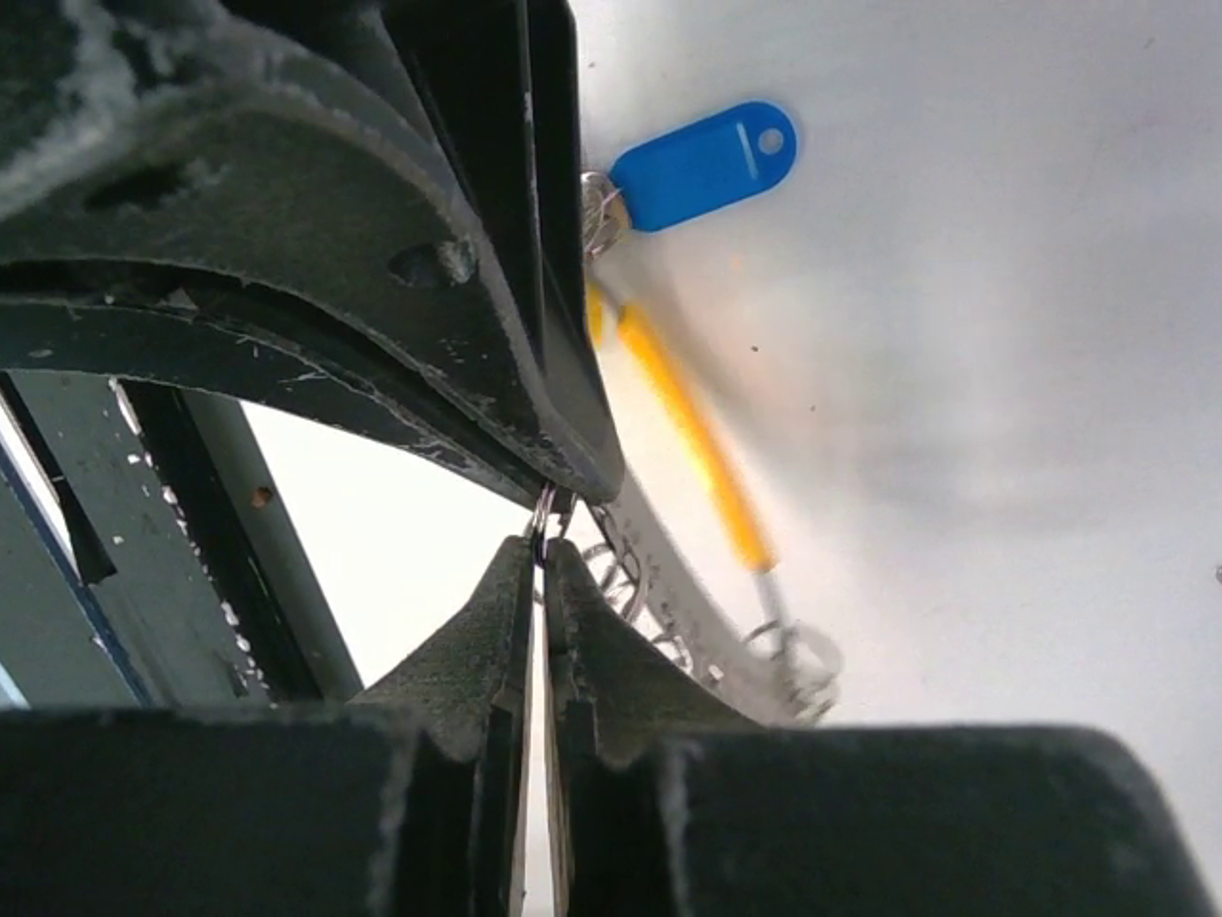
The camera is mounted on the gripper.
Question: how wide the blue tag at pixel (722, 157) is?
Answer: 0.8 inches wide.

Question: What is the length of the blue tag at pixel (722, 157) at its widest or tallest, whichever is longer?
Answer: Around 1.7 inches long.

